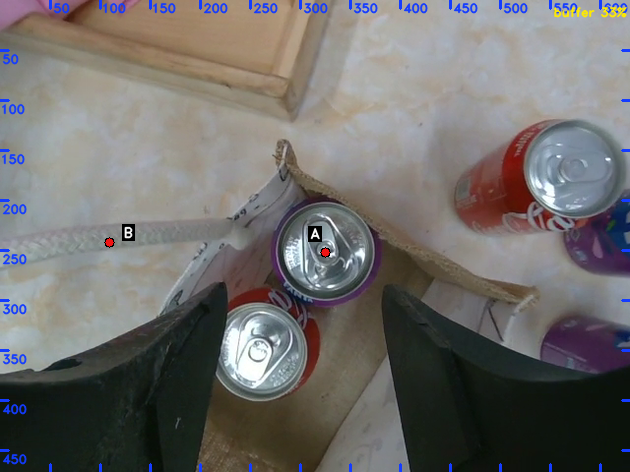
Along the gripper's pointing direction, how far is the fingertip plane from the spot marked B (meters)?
About 0.012 m
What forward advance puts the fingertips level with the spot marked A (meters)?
About 0.050 m
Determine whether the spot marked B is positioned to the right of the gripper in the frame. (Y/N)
N
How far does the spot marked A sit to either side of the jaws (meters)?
Right by 0.010 m
